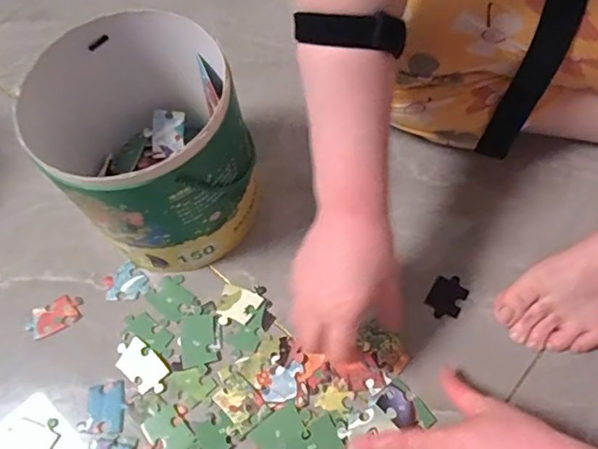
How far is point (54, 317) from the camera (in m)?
0.523
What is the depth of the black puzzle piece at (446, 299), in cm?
51.1
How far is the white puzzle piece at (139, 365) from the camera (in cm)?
49.7
